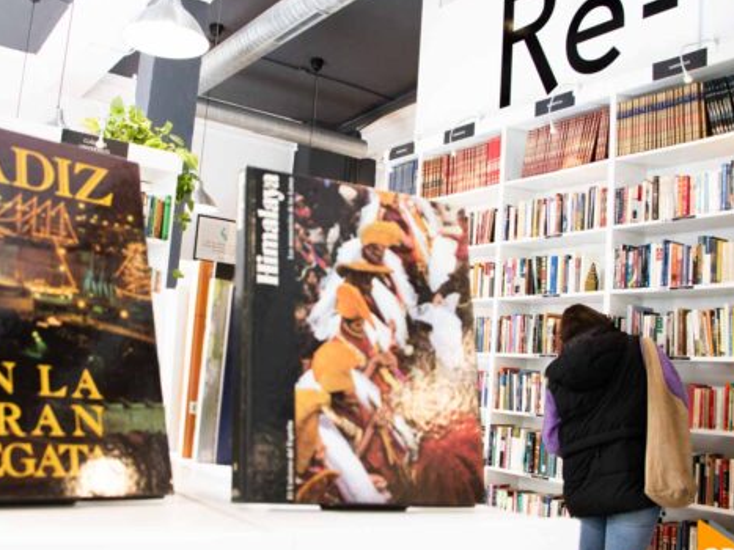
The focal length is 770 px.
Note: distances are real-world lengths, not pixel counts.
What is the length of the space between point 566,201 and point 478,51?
1531 millimetres

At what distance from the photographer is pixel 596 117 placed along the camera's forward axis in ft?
14.6

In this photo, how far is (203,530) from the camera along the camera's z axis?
1.89 feet

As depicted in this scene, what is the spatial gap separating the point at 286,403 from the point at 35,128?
11.3 feet

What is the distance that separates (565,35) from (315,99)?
4.03 metres

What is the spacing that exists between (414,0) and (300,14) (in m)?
1.12

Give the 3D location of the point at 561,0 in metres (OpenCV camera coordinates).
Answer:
(1.20, -1.70, 4.93)

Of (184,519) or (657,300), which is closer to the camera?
(184,519)

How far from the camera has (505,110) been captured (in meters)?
4.98

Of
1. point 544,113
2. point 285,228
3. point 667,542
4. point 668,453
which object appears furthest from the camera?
point 544,113

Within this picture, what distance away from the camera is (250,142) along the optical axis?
30.6 ft

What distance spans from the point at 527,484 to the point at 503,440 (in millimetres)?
336

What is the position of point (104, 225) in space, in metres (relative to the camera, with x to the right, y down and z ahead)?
(-0.24, -0.05, 0.70)

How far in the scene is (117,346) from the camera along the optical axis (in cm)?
67

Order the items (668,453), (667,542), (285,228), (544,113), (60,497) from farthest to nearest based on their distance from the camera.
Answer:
1. (544,113)
2. (667,542)
3. (668,453)
4. (285,228)
5. (60,497)

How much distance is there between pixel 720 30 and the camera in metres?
4.06

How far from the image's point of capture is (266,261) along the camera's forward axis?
702mm

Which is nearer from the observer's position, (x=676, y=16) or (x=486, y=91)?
(x=676, y=16)

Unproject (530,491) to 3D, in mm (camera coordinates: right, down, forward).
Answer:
(979, 1299, 4677)

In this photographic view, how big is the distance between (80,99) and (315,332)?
8487 mm

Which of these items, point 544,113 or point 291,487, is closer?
point 291,487

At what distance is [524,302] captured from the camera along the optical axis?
4.85 m

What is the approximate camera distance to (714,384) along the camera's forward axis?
3.91 meters
